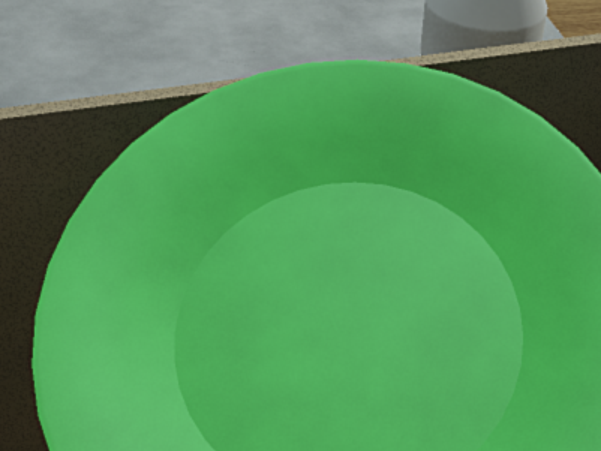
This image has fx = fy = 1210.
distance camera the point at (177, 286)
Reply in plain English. 506 mm or so.
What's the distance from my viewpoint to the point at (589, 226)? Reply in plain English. About 488 mm.
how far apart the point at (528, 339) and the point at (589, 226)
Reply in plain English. I get 53 mm.
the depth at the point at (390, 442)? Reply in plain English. 466 mm from the camera.
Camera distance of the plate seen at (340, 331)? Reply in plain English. Roughly 490 mm from the viewpoint.
